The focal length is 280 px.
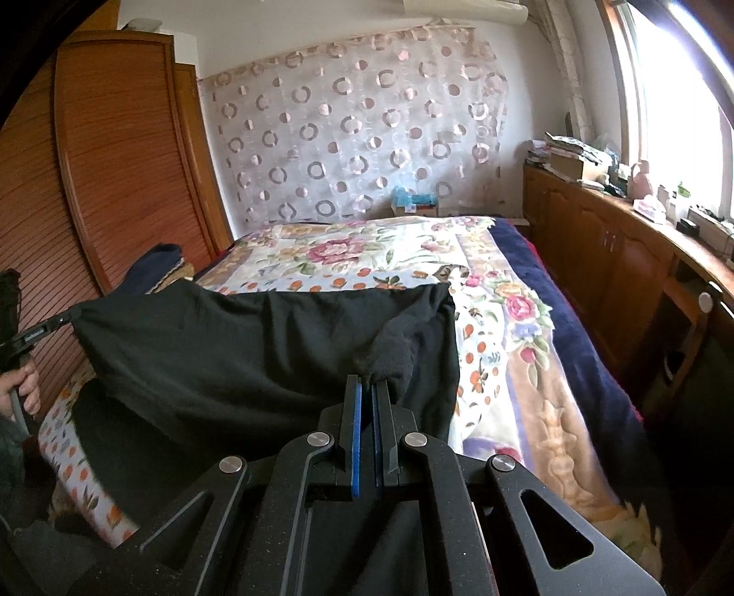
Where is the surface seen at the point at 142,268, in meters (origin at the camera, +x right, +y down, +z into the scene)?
(-0.487, -0.100, 0.483)

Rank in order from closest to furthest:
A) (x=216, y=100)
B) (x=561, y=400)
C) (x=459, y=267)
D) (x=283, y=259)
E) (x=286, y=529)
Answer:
(x=286, y=529) < (x=561, y=400) < (x=459, y=267) < (x=283, y=259) < (x=216, y=100)

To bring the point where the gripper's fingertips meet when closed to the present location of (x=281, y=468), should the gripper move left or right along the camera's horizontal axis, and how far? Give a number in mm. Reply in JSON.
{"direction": "left", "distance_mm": 25}

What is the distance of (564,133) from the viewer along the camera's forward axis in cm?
141.9

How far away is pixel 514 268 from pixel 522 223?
46.10 inches

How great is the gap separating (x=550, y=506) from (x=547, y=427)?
19.16 inches

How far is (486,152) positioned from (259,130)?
1664 mm

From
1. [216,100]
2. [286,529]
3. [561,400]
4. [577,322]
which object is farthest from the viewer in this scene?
[216,100]

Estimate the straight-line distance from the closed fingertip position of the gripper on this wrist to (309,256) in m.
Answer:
1.167

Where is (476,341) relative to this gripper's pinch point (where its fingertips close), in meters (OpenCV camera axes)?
(0.181, 0.009, 0.323)

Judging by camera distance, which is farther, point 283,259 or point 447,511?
point 283,259

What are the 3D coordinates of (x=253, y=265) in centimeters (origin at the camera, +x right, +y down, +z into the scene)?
(-50.7, -22.0, 120.9)

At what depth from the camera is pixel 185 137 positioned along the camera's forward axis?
1.022 meters

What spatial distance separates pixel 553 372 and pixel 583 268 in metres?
1.042

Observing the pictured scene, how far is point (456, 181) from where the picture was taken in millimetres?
1833

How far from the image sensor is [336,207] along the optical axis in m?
2.091

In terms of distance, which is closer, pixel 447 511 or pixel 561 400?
pixel 447 511

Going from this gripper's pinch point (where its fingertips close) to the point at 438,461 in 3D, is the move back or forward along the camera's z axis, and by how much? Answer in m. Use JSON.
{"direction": "back", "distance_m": 0.055}

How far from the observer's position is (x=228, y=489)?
0.204 feet

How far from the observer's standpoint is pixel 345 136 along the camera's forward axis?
176.3 centimetres

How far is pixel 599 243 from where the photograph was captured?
1.002 m

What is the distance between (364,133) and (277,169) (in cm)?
71.7

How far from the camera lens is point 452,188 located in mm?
1866

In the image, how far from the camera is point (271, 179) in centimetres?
198.7

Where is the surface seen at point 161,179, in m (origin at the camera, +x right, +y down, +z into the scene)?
(-0.921, -0.604, 0.943)

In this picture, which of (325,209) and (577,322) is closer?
(577,322)

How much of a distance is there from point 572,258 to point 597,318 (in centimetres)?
38.7
